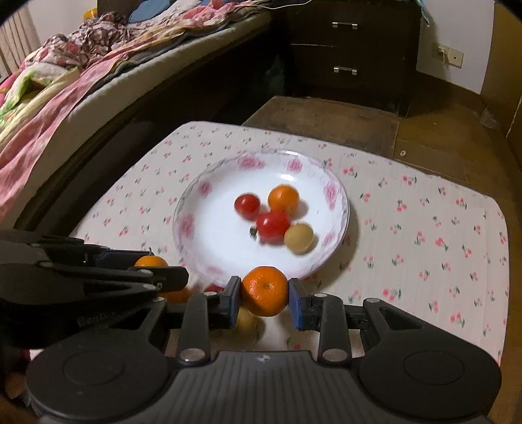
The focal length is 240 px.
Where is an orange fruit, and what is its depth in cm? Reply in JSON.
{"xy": [265, 286], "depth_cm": 13.9}
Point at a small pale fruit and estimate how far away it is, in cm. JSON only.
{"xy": [299, 234], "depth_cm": 22.6}
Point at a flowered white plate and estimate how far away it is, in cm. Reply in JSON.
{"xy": [216, 246], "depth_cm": 25.8}
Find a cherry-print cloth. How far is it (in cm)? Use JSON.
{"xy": [424, 245], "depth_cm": 22.5}
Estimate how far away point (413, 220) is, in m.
0.24
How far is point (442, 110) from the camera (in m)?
0.85
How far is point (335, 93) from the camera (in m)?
0.89
